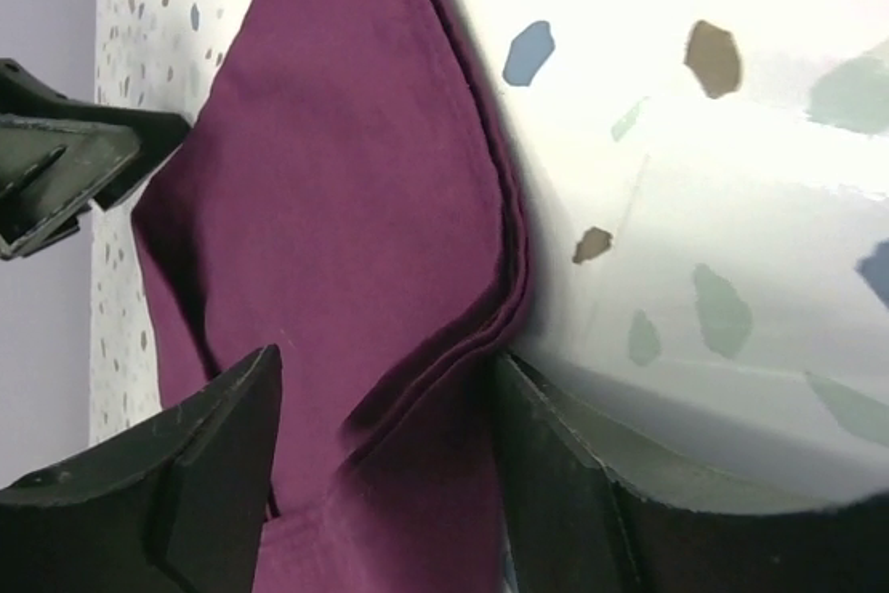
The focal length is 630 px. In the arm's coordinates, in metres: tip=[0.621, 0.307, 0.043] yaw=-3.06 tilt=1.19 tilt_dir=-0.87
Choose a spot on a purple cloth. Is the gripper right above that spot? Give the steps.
Purple cloth: pixel (332, 218)
Going straight down, the gripper lands at: (400, 359)
Offset right in the image ≈ -0.053 m
Offset up in the image ≈ 0.037 m
Image right, in the arm's axes = (cos(yaw), sin(yaw)) = (cos(-3.06), sin(-3.06)) = (-0.997, -0.082)
Image up, in the arm's axes = (-sin(yaw), cos(yaw)) = (0.082, -0.997)
Move = offset right * image right + offset up * image up = -0.053 * (-0.997, -0.082) + 0.037 * (0.082, -0.997) = (0.056, -0.033) m
Target = tip + move = (0.621, 0.307) + (0.056, -0.033) = (0.677, 0.274) m
Length of the move = sqrt(0.056^2 + (-0.033)^2) = 0.065 m
Lined up (within 0.02 m)? 0.065 >= 0.02, so no
